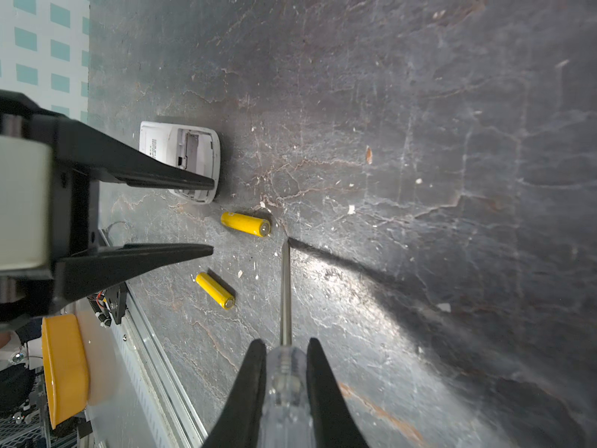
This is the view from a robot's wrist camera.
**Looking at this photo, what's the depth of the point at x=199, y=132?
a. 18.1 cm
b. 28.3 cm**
a.

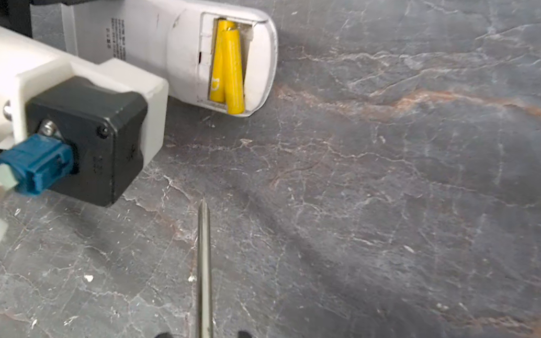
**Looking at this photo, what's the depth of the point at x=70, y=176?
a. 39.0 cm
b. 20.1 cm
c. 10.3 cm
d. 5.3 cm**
c.

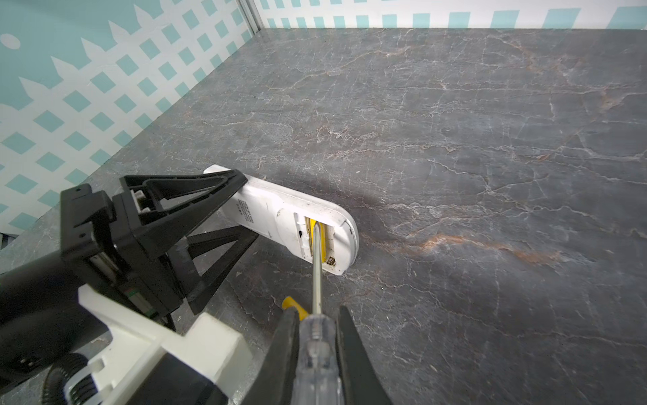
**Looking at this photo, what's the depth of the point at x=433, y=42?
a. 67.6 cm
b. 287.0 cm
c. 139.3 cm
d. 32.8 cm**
d.

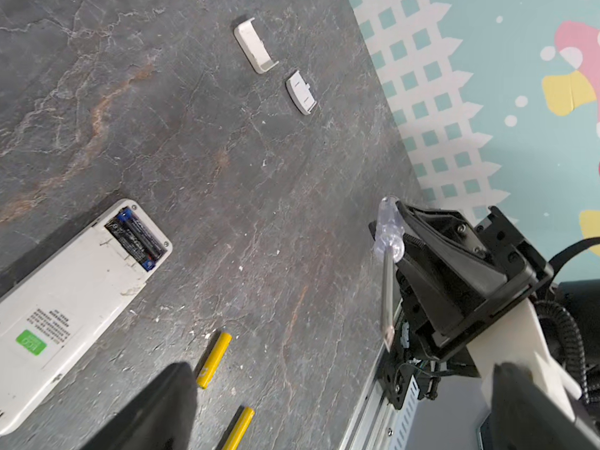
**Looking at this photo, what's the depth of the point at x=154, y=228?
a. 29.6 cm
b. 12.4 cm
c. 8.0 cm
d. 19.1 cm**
a.

